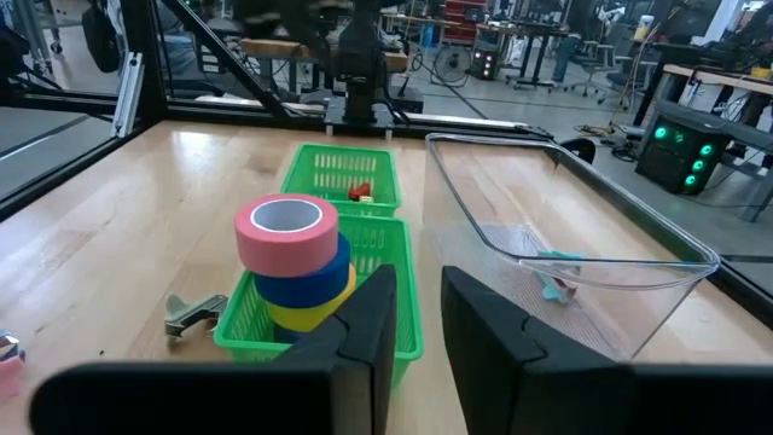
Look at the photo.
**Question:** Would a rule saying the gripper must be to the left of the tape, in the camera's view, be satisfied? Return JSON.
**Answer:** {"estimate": "no"}

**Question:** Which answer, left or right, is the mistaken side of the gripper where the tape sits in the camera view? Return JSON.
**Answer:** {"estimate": "right"}

